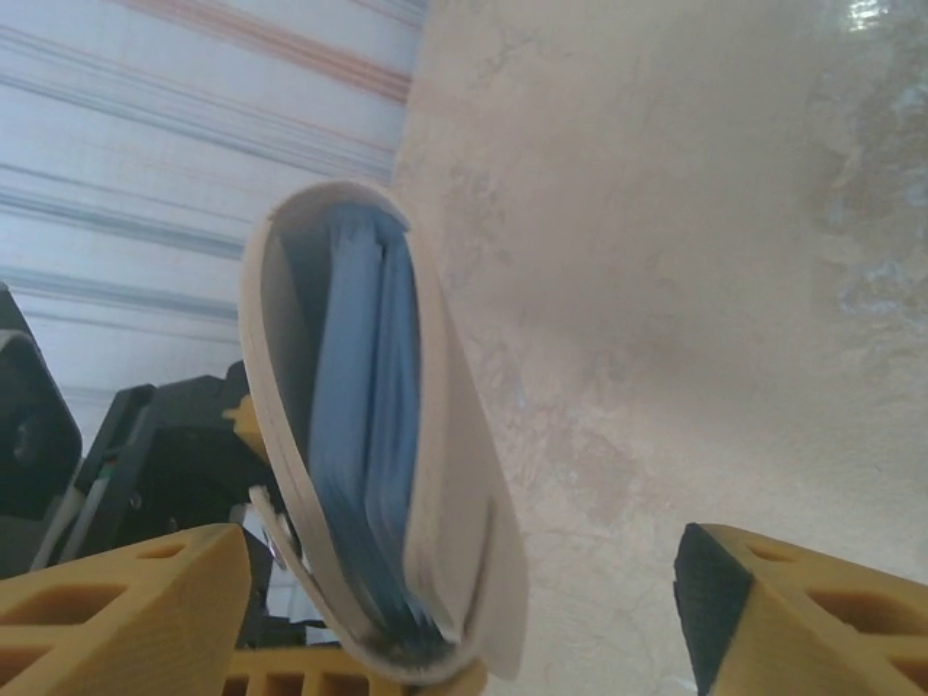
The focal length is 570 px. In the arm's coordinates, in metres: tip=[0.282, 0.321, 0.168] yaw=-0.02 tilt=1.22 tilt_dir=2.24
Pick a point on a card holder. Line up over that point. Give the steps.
Card holder: at (364, 437)
Where the gripper would land: (464, 550)
Error right in the image: about -0.001 m
Error up in the image: about 0.017 m
Image right, in the arm's axes = (cos(yaw), sin(yaw)) = (cos(-0.02), sin(-0.02)) = (1.000, -0.020)
Image up, in the arm's axes = (-sin(yaw), cos(yaw)) = (0.020, 1.000)
Move = error right * image right + error up * image up = -0.001 * (1.000, -0.020) + 0.017 * (0.020, 1.000) = (-0.001, 0.017) m
New position = tip + move = (0.282, 0.321) + (-0.001, 0.017) = (0.281, 0.338) m
Length of the move = sqrt((-0.001)^2 + 0.017^2) = 0.017 m
Lined up before the move (within 0.02 m)? 0.017 < 0.02, so yes
